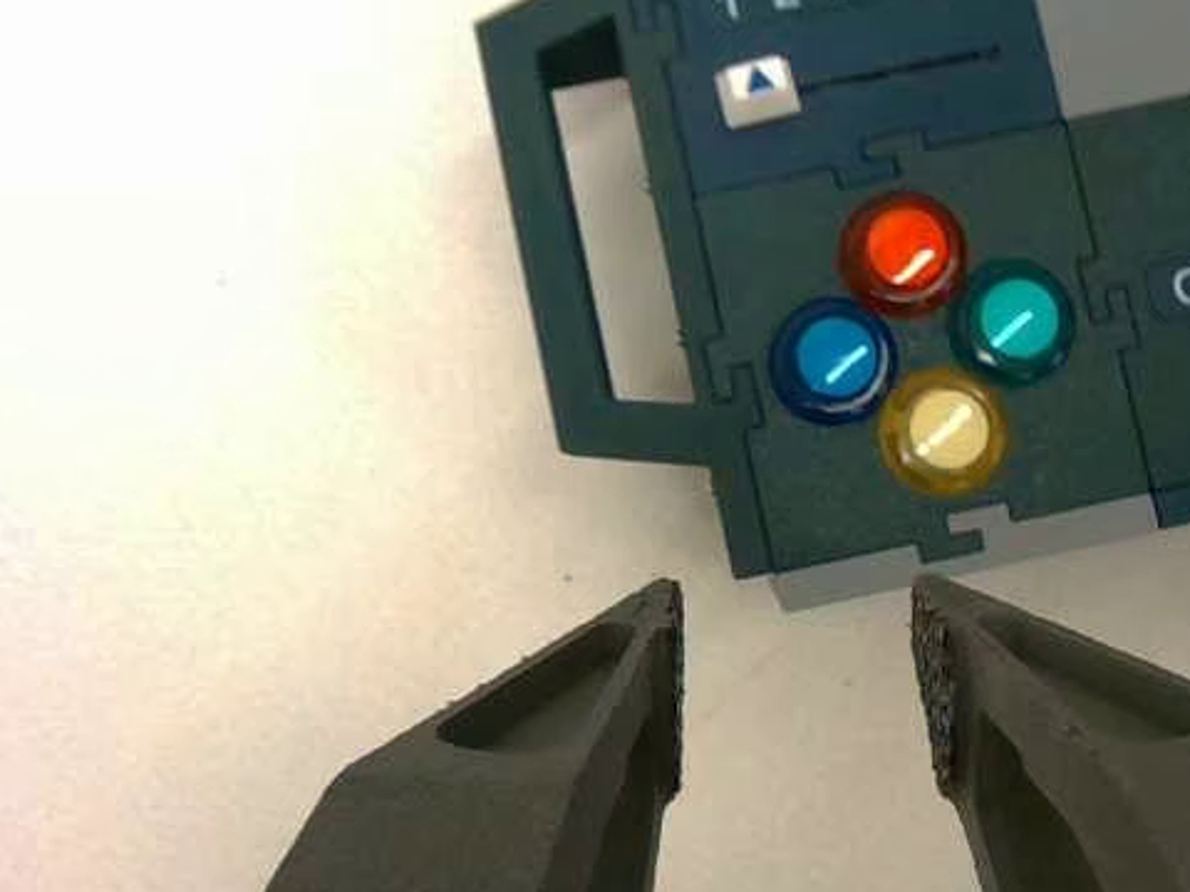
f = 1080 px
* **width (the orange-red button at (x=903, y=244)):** 3.1 cm.
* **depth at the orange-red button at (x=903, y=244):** 27.4 cm.
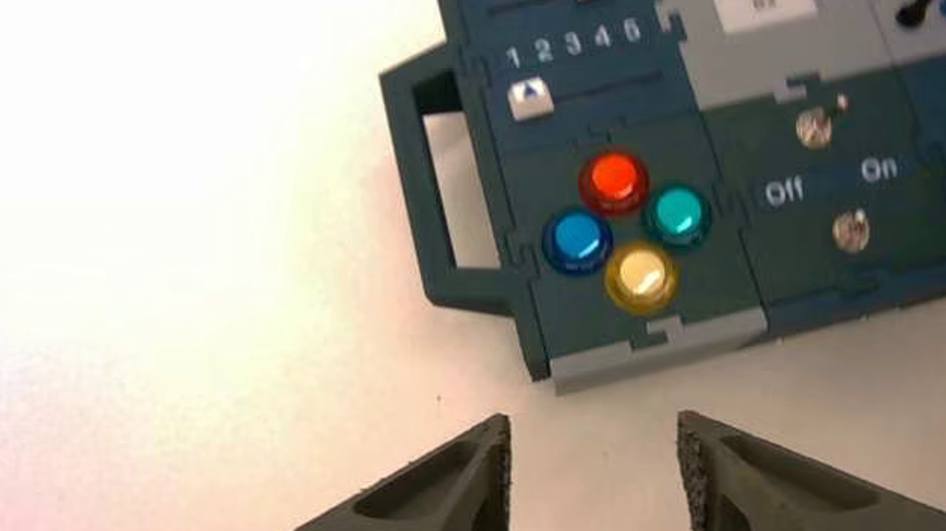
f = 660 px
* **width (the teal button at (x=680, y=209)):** 2.7 cm.
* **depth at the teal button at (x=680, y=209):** 29.9 cm.
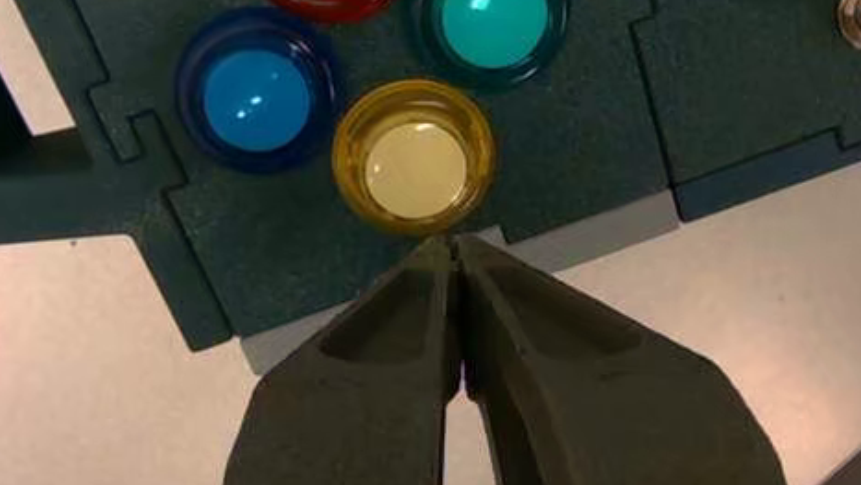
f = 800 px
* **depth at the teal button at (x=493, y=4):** 14.9 cm.
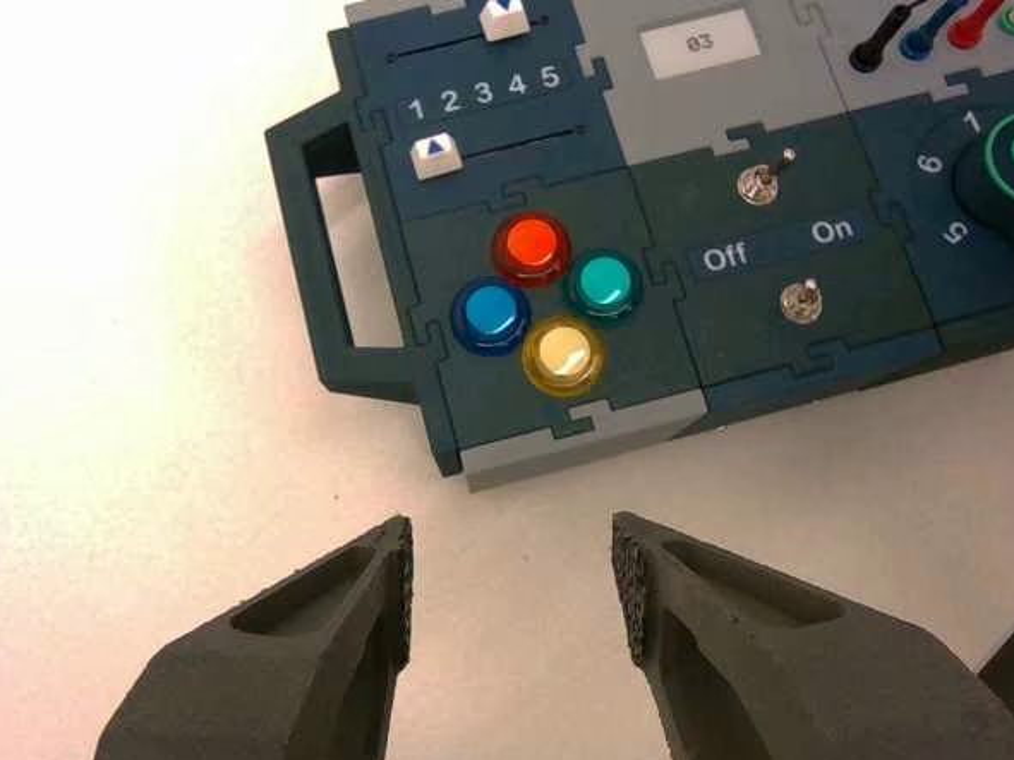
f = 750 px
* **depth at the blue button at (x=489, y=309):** 29.8 cm.
